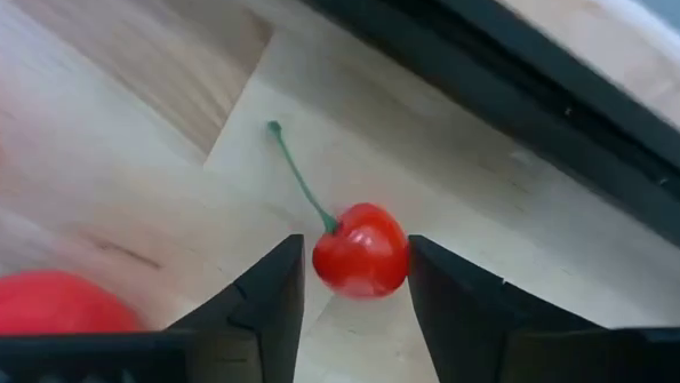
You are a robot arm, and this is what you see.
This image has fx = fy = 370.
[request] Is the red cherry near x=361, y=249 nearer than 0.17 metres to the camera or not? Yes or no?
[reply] yes
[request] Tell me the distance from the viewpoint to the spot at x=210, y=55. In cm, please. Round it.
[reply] Depth: 10 centimetres.
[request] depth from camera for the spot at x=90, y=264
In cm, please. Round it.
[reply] 12 centimetres.
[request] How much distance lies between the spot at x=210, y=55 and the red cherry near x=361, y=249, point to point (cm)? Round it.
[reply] approx 6 centimetres
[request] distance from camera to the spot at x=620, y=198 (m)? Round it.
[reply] 0.10 metres.
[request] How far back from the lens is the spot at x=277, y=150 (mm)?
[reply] Estimated at 107 millimetres.
